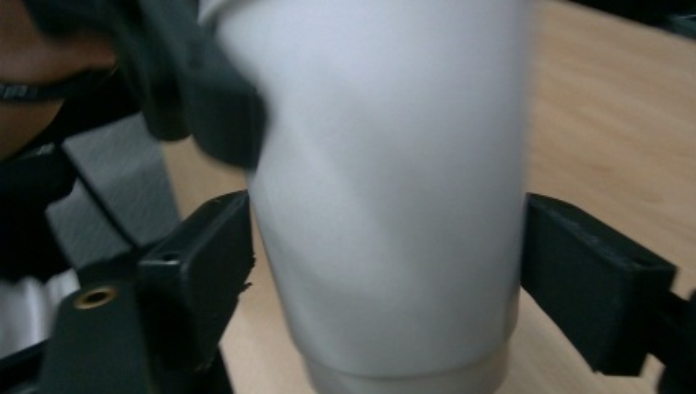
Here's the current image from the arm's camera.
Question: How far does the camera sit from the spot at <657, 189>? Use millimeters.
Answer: 293mm, roughly.

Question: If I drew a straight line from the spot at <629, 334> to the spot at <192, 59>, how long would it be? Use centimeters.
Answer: I get 9.1cm.

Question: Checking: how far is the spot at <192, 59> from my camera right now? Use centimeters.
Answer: The camera is 5.2cm from the spot at <192, 59>.

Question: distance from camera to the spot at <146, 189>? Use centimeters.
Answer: That's 129.5cm.

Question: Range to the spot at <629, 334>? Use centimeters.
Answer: I'd estimate 6.7cm.

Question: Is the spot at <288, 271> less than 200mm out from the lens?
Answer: Yes

